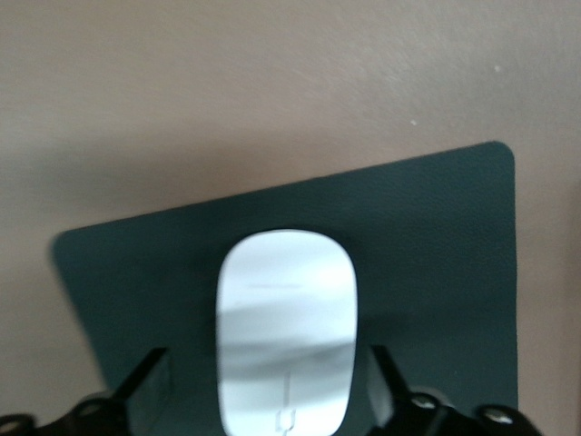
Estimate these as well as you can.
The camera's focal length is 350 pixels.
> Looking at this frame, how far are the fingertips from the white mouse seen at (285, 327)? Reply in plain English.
The white mouse seen at (285, 327) sits 2.5 cm from the gripper's fingertips.
